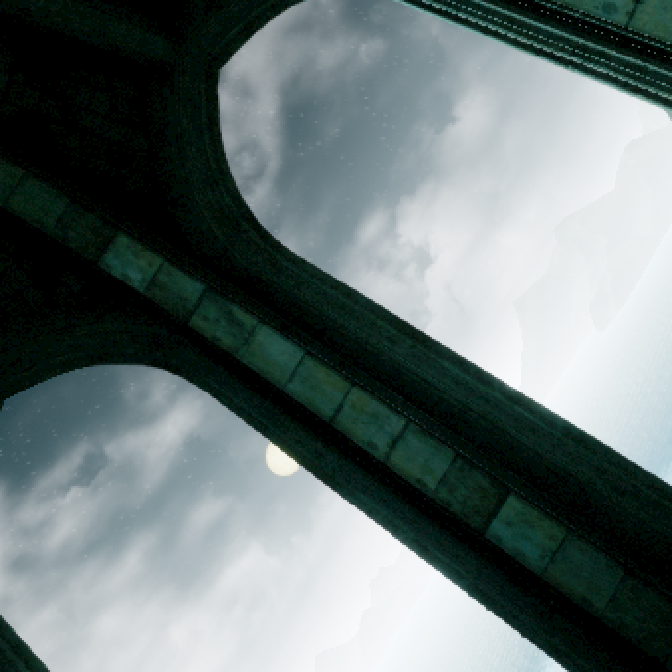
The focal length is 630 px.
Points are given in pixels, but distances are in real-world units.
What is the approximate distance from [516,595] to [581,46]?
143 inches

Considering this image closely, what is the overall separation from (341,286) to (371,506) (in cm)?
169

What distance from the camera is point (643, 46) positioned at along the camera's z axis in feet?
11.5

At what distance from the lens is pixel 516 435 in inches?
183

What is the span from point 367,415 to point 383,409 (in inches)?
4.8

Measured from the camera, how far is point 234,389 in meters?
5.22

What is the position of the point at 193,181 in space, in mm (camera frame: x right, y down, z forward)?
(-1249, -1373, 5329)

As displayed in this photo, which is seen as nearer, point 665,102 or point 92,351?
point 665,102

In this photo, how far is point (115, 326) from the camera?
5.36 metres

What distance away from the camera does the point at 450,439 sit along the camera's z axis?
4648mm

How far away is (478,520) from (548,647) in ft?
3.12

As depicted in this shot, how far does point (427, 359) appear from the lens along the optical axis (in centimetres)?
491

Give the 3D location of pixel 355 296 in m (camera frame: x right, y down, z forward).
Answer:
(0.15, -0.36, 5.14)

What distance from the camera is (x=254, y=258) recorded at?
5.32m

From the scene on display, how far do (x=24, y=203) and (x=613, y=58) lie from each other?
4374 millimetres

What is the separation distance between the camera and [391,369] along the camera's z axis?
4922 millimetres

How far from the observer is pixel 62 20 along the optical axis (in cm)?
478

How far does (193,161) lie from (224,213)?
527mm

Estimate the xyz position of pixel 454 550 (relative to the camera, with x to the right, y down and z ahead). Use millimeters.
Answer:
(813, 1446, 4689)
